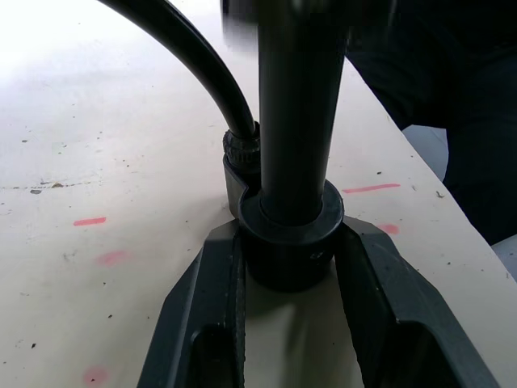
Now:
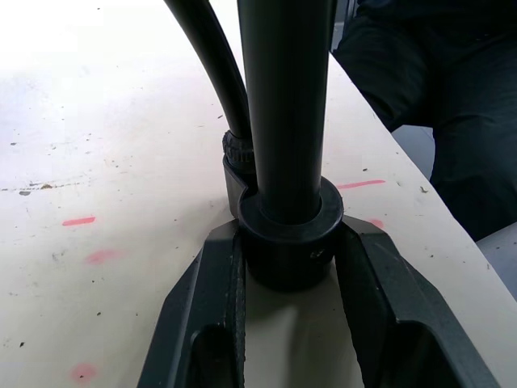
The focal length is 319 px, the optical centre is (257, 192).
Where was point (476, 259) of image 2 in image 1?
[494, 267]
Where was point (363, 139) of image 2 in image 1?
[377, 141]
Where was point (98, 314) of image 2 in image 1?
[110, 316]
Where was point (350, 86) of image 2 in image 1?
[363, 87]
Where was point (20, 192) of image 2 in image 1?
[31, 191]
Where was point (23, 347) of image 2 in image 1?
[35, 349]
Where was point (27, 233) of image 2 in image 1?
[38, 232]
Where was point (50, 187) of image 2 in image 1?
[61, 186]
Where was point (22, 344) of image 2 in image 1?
[33, 346]
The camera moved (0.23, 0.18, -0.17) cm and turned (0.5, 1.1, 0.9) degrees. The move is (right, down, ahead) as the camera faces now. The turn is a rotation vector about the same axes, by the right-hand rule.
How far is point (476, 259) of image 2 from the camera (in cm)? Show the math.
In image 1: (494, 267)
Lens distortion: small
Corrected for the turn = (494, 267) rotated by (-0.5, -1.1, -0.9) degrees = (486, 265)
Parallax in x = 486 - 476 = 10 px
Pixels from centre = 486 - 257 = 229 px
Depth = (focal length · move right - pixels from centre · move ahead) / parallax = (319 · 0.23 - 229 · (-0.17)) / 10 = (73.37 - (-38.93)) / 10 = 112.3 / 10 = 11.2 cm
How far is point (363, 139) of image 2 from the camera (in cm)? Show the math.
In image 1: (377, 141)
Lens distortion: small
Corrected for the turn = (377, 141) rotated by (-0.5, -1.1, -0.9) degrees = (369, 142)
Parallax in x = 369 - 363 = 6 px, too small to triangulate
Depth ≈ 14.6 cm
